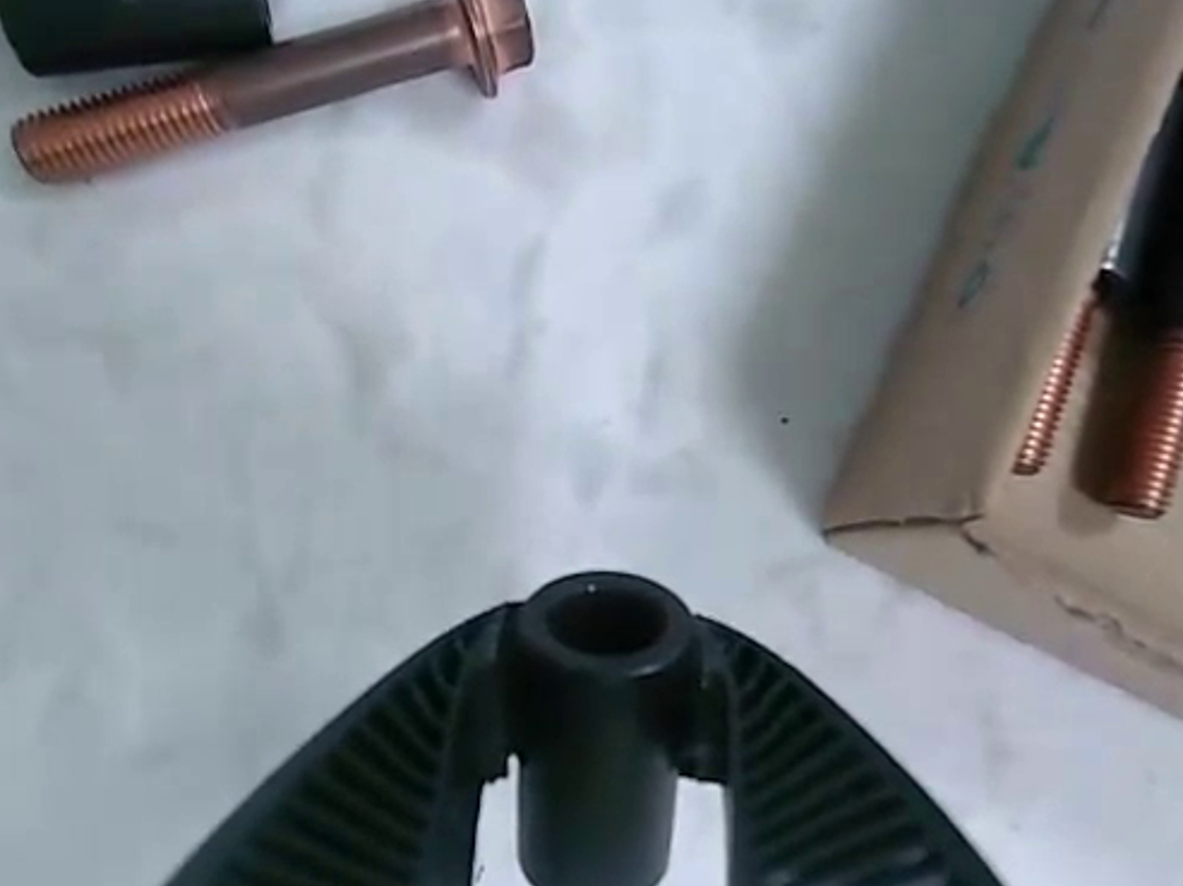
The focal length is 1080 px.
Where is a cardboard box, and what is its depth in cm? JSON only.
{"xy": [953, 301], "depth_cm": 15.5}
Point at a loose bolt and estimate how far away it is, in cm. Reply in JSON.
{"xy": [269, 85], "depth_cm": 15.0}
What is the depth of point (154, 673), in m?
0.151
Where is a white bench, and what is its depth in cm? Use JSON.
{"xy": [356, 421], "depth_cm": 15.8}
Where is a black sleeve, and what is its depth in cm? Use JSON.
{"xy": [596, 781], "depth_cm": 12.2}
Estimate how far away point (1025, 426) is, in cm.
12.2
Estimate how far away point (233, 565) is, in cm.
15.4
